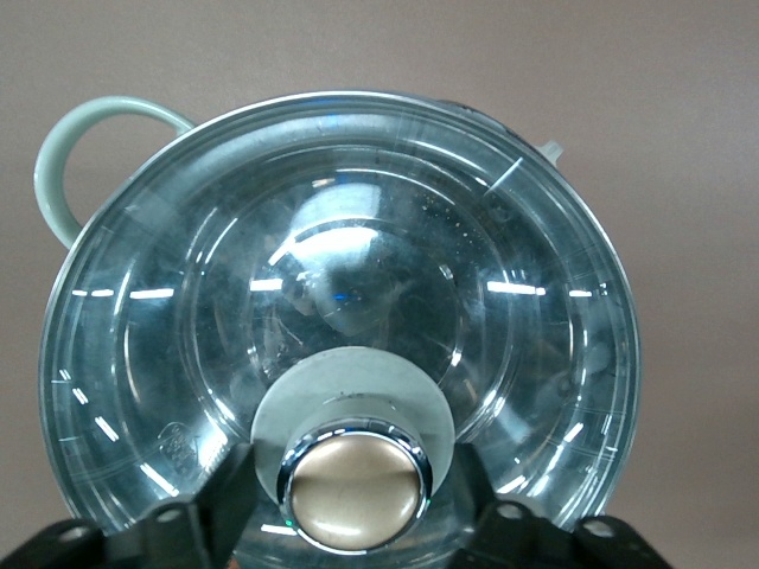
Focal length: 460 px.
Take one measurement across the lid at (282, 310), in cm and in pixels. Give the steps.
Real size: about 23.3 cm
Edges: (48, 313), (631, 307)
Size in pixels = sqrt((631 - 48)^2 + (313 - 307)^2) = 583 px
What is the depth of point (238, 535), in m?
0.138
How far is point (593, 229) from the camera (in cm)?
18.4
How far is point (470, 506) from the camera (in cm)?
12.3
